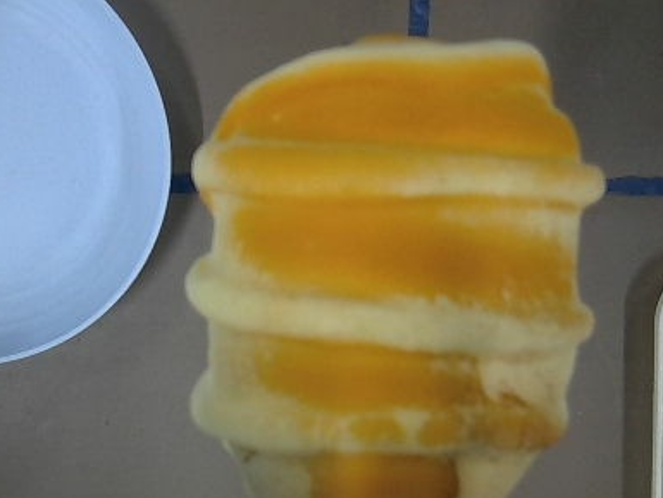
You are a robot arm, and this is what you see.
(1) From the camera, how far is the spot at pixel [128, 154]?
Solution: approx. 38.5 cm
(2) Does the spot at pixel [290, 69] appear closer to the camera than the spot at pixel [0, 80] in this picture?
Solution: yes
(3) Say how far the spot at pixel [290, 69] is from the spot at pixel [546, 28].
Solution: approx. 31.0 cm
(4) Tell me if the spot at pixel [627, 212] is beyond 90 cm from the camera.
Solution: no
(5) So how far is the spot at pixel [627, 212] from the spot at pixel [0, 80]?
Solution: approx. 32.2 cm
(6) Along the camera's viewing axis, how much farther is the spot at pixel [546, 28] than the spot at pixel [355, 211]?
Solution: approx. 28.4 cm
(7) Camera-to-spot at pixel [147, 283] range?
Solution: approx. 40.9 cm
